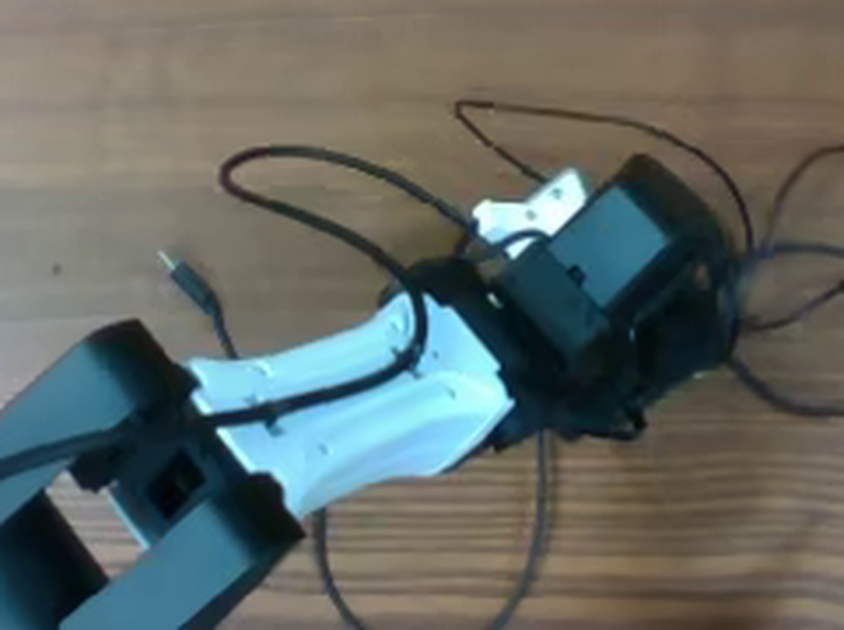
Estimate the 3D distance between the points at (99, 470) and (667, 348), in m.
0.369
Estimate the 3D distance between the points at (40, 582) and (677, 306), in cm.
41.1
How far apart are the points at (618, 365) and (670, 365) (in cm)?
4.8
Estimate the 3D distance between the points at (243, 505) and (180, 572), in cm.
2.7
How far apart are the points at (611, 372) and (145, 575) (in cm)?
34.6
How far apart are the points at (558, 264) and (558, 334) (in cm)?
3.1
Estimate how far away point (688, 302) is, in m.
0.793
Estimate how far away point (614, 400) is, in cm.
81.4
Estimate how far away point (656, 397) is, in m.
0.807
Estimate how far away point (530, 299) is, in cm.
70.5
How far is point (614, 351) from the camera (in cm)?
75.7
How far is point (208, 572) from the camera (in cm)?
46.8
